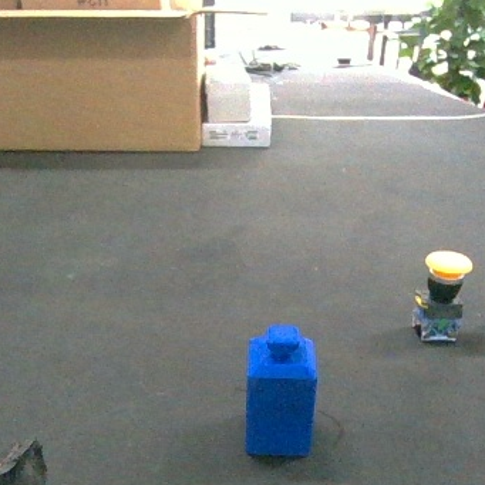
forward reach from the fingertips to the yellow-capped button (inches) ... 15
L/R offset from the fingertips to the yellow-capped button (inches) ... 7 to the right
